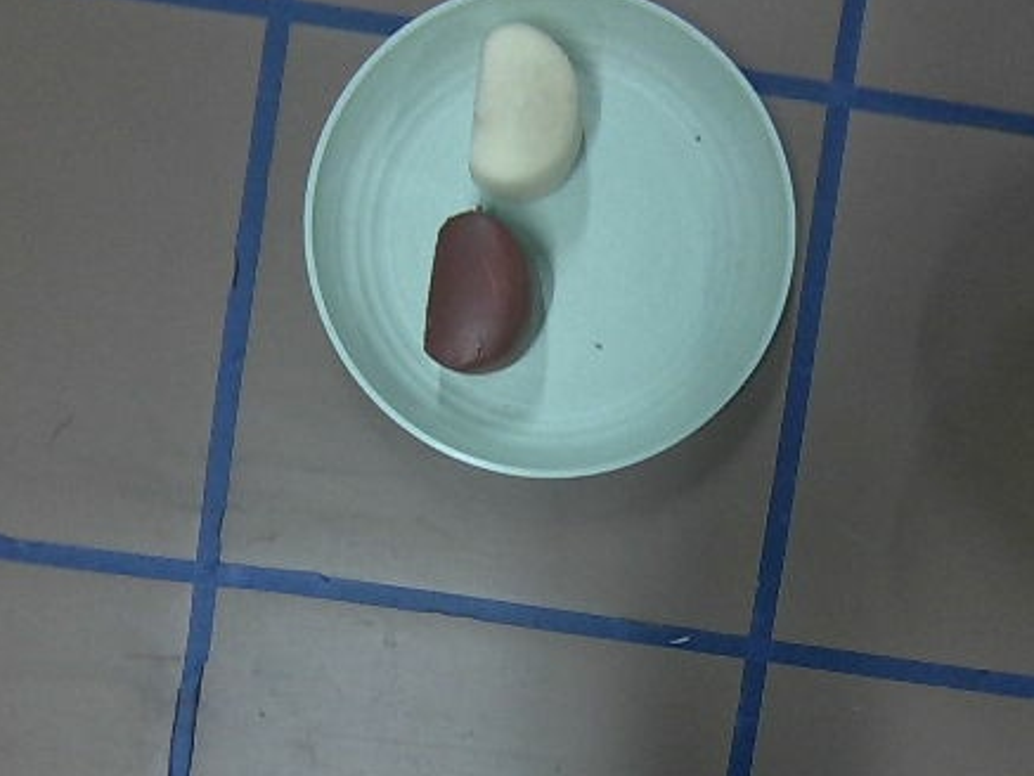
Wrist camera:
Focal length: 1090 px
How long is the brown bun from one end to the other?
A: 37 mm
B: 62 mm
C: 23 mm
B
What's the minimum gripper opening that fits around the brown bun?
A: 41 mm
B: 58 mm
A
i need the depth for the brown bun
A: 263 mm
B: 430 mm
B
